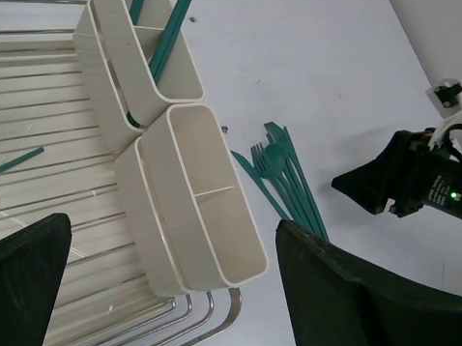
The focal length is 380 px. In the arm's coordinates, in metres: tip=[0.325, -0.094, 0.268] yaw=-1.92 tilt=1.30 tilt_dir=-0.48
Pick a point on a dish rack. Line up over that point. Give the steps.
Dish rack: pixel (5, 96)
Where the gripper would land: (71, 286)
Gap right in the picture ≈ -0.088 m
Gap up in the picture ≈ 0.178 m
Picture right, in the arm's axes = (cos(yaw), sin(yaw)) = (cos(-1.92), sin(-1.92)) = (-0.342, -0.940)
Picture up, in the arm's axes = (-sin(yaw), cos(yaw)) = (0.940, -0.342)
Move = gap right × picture right + gap up × picture up = -0.088 × (-0.342, -0.940) + 0.178 × (0.940, -0.342) = (0.197, 0.022) m
Goal = tip + move = (0.325, -0.094) + (0.197, 0.022) = (0.522, -0.072) m
Length of the move = √(0.197² + 0.022²) = 0.198 m
Lined up before the move (within 0.02 m)? 0.198 ≥ 0.02, so no
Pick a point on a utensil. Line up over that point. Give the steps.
Utensil: pixel (243, 161)
Where the gripper would land: (71, 286)
Gap right in the picture ≈ 0.203 m
Gap up in the picture ≈ 0.174 m
Picture right, in the arm's axes = (cos(yaw), sin(yaw)) = (cos(-1.92), sin(-1.92)) = (-0.342, -0.940)
Picture up, in the arm's axes = (-sin(yaw), cos(yaw)) = (0.940, -0.342)
Move = gap right × picture right + gap up × picture up = 0.203 × (-0.342, -0.940) + 0.174 × (0.940, -0.342) = (0.094, -0.250) m
Goal = tip + move = (0.325, -0.094) + (0.094, -0.250) = (0.419, -0.344) m
Length of the move = √(0.094² + (-0.250)²) = 0.267 m
Lined up before the move (within 0.02 m)? 0.267 ≥ 0.02, so no
